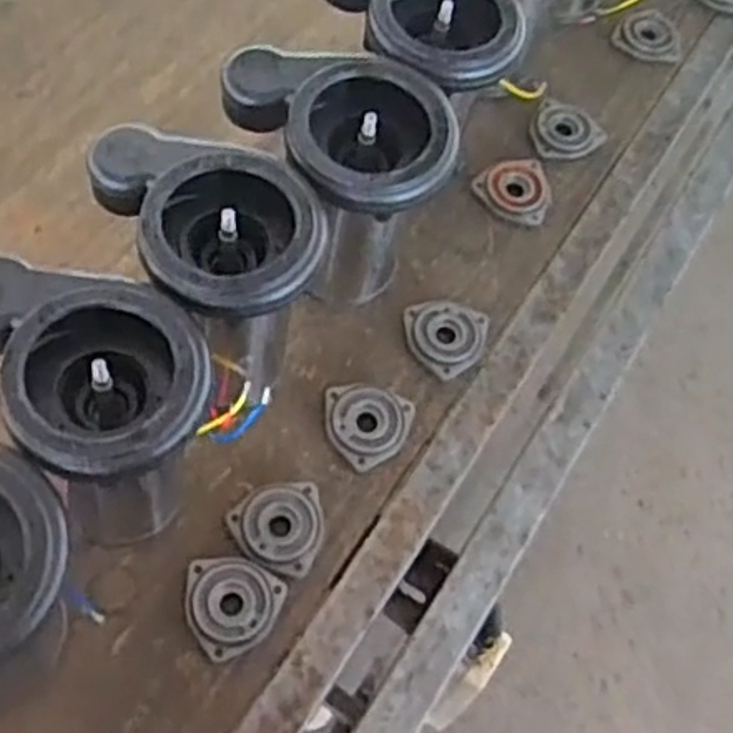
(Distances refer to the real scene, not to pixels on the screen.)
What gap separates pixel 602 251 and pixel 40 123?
524mm

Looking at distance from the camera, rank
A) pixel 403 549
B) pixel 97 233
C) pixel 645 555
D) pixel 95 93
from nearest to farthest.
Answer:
pixel 403 549
pixel 97 233
pixel 95 93
pixel 645 555

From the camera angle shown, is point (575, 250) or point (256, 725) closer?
point (256, 725)

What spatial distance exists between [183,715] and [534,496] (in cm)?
29.6

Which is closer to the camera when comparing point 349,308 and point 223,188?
point 223,188

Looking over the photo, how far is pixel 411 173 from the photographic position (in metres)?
0.628

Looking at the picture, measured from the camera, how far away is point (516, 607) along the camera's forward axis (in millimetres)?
1576

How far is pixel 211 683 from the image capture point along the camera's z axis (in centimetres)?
66.0

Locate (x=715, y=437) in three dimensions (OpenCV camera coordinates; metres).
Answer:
(0.626, 0.126, 1.786)

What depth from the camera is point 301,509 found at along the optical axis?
706mm

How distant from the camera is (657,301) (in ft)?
2.733

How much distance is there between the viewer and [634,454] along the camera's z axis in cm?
173.5

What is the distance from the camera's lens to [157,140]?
0.626 meters

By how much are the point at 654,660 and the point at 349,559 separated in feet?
3.478

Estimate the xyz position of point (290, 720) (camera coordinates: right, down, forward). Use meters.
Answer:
(-0.051, 0.233, 0.650)

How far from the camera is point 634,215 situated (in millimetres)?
889

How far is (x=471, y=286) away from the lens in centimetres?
82.8

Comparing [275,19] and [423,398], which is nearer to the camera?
[423,398]

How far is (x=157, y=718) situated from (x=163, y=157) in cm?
37.2

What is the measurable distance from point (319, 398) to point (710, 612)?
112.6 centimetres

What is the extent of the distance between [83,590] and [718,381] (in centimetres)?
145.1

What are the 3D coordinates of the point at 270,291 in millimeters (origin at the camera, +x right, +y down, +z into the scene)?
(-60, -46, 586)

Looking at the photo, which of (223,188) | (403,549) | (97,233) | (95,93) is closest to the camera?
(223,188)
